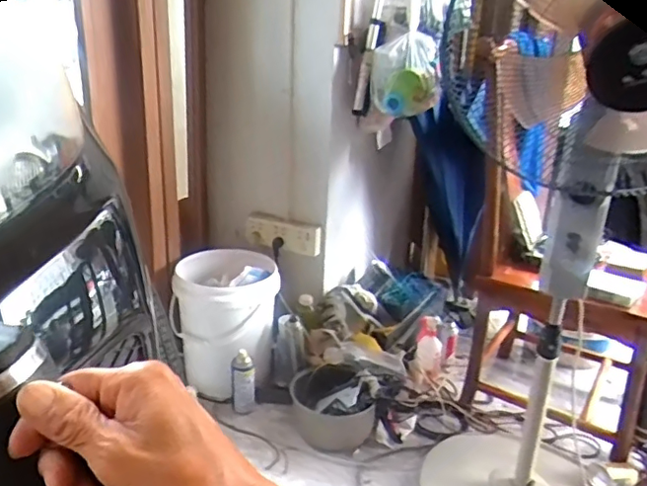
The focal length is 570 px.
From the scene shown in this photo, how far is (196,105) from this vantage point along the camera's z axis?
1627 mm

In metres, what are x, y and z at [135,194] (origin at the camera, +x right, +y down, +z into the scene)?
(-0.494, -0.129, 1.482)

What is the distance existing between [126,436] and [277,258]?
140.5 cm

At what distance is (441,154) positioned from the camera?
169.4 cm

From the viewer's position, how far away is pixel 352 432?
1.342 m

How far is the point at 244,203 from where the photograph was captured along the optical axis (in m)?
1.781

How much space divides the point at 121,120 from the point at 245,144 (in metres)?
0.416

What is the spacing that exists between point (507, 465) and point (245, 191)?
1.044m

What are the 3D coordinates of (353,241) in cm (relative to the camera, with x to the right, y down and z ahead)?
(9.4, -0.5, 183.3)

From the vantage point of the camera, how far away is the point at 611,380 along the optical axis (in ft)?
5.750

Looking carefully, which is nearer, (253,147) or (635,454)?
(635,454)

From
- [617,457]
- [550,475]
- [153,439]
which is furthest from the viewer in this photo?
[617,457]

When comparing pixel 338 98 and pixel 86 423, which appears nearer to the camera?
pixel 86 423

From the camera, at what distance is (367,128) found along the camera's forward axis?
5.390ft

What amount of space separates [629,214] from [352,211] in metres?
1.324

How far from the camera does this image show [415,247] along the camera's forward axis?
2.176 metres

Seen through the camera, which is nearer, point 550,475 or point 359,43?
point 550,475

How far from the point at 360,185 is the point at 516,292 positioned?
58.0cm

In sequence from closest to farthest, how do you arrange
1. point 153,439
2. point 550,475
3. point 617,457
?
1. point 153,439
2. point 550,475
3. point 617,457

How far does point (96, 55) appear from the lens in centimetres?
130.5

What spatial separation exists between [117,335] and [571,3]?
57.94 inches

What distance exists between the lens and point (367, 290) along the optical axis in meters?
1.800

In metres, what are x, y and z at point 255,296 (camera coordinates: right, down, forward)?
(-0.185, 0.147, 1.556)
